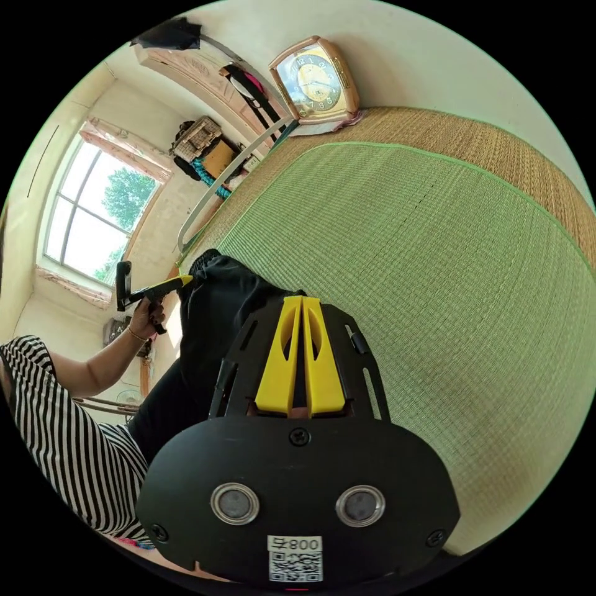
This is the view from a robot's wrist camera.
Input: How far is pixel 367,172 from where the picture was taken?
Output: Estimated at 30 cm.
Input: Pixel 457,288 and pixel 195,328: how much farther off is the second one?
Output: It's 24 cm deeper.
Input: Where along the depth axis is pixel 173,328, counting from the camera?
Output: It's about 223 cm away.
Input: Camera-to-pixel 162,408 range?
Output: The depth is 36 cm.
